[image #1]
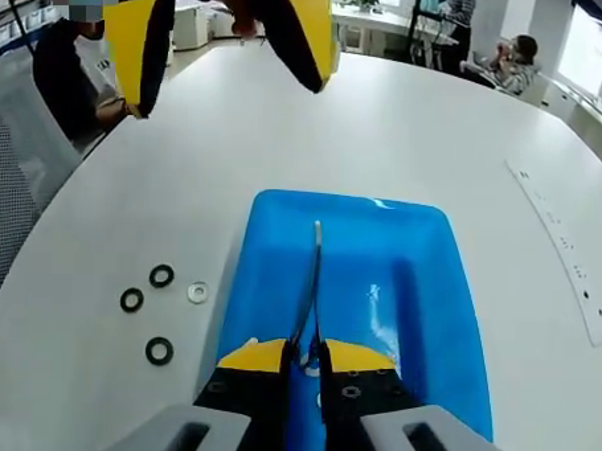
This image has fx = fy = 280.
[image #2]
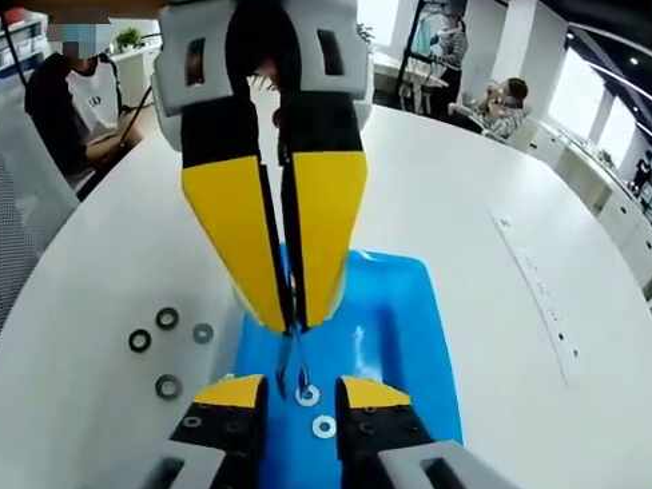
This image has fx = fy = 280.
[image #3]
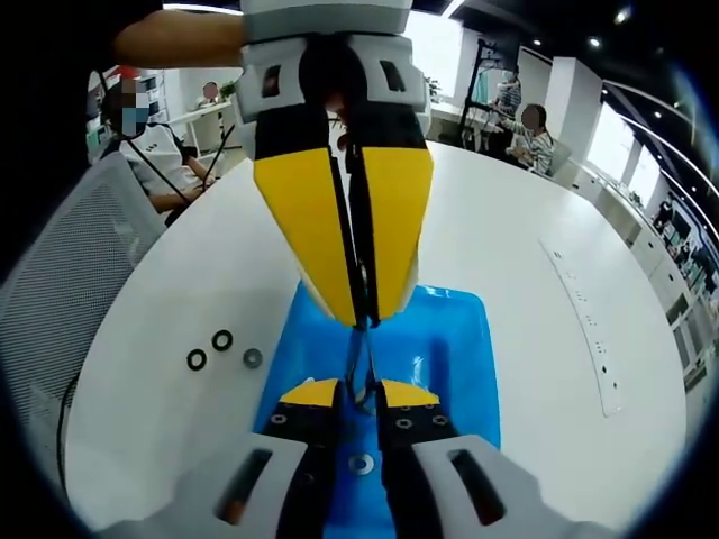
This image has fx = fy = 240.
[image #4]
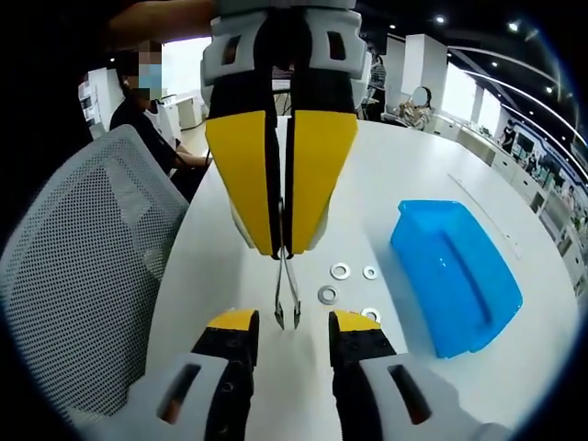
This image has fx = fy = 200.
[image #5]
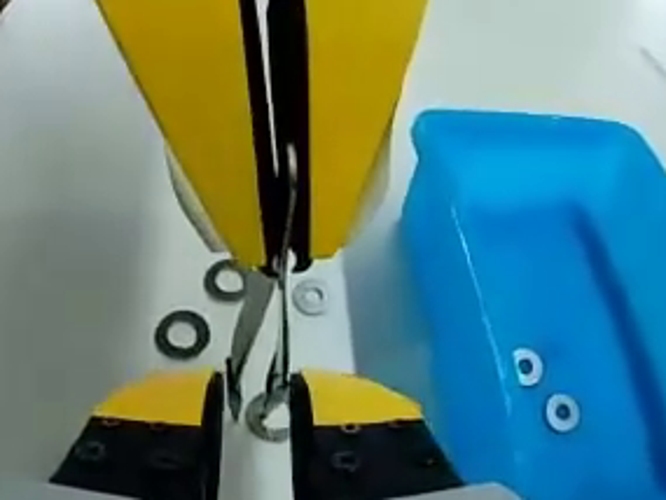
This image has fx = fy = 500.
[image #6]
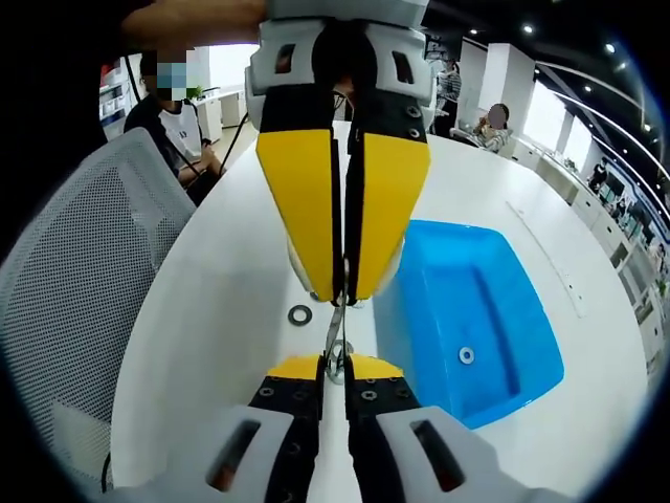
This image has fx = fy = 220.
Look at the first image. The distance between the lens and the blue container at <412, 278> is eighteen centimetres.
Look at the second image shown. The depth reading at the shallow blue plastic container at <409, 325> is twenty centimetres.
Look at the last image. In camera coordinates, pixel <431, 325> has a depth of thirteen centimetres.
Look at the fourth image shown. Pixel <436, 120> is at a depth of two hundred thirty-eight centimetres.
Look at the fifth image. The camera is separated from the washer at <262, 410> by sixteen centimetres.
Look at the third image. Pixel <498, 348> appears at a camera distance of eighteen centimetres.
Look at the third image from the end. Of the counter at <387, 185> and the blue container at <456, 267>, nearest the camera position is the blue container.
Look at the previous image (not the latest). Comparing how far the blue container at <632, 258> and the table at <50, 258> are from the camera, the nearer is the table.
